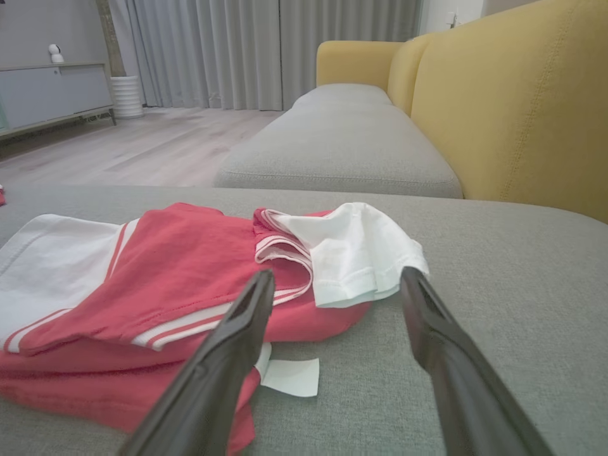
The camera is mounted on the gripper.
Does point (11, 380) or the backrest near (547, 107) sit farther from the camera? backrest near (547, 107)
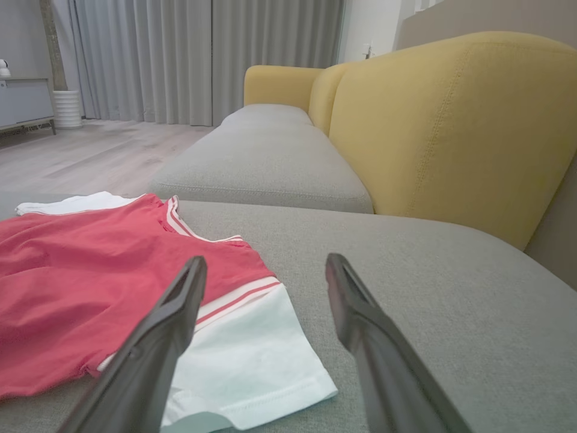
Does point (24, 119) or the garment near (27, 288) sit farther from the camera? point (24, 119)
